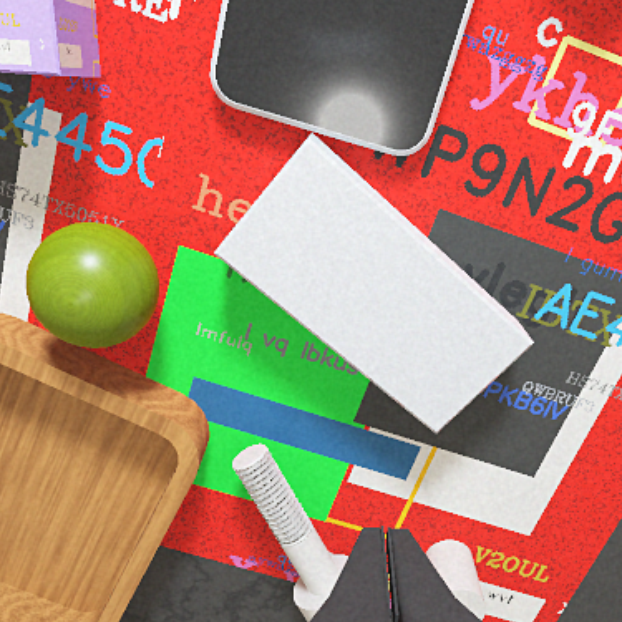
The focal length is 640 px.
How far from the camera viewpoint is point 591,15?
0.209 m

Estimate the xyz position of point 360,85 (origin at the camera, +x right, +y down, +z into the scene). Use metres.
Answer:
(0.016, -0.073, 0.212)

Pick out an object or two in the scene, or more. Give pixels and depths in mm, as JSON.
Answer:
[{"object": "tray", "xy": [32, 483], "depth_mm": 275}, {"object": "block", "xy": [372, 287], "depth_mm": 216}, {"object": "bolt", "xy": [289, 528], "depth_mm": 254}, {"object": "cap", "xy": [458, 574], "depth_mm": 258}, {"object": "ball", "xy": [92, 284], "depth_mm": 204}]

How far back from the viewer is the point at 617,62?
0.213 m

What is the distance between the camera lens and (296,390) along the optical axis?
258 mm

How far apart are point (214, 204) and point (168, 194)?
0.055 ft

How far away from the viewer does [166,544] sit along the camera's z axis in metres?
0.286

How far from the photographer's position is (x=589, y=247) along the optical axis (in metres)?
0.233

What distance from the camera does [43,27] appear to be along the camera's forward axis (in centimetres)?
18.6

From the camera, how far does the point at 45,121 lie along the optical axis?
22.9 cm

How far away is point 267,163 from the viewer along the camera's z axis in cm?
22.9

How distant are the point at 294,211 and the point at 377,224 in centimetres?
2.7

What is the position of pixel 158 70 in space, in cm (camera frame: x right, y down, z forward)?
(-5.1, -8.0, 22.1)
